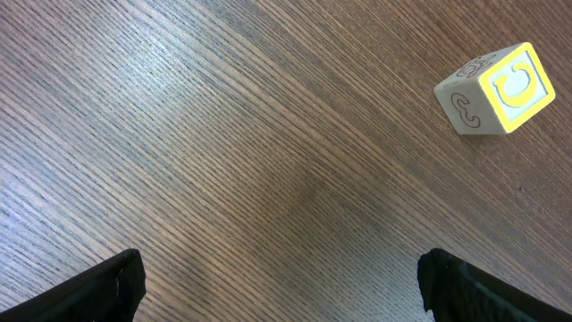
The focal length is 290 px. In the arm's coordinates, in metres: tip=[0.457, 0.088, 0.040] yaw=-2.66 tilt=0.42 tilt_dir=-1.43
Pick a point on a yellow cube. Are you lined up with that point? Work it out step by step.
Yellow cube: pixel (493, 89)
Spot straight below the gripper: (270, 222)
Offset right in the picture ≈ 0.094 m
Offset up in the picture ≈ 0.064 m
Picture right, in the arm's axes = (cos(yaw), sin(yaw)) = (cos(-2.66), sin(-2.66)) = (-0.886, -0.463)
Picture up, in the arm's axes = (-sin(yaw), cos(yaw)) = (0.463, -0.886)
Move = offset right · picture right + offset up · picture up = 0.094 · (-0.886, -0.463) + 0.064 · (0.463, -0.886) = (-0.054, -0.100) m
New position = tip + move = (0.457, 0.088) + (-0.054, -0.100) = (0.403, -0.012) m
Length of the move = √((-0.054)² + (-0.100)²) = 0.114 m
Lined up (within 0.02 m)? 0.114 ≥ 0.02, so no
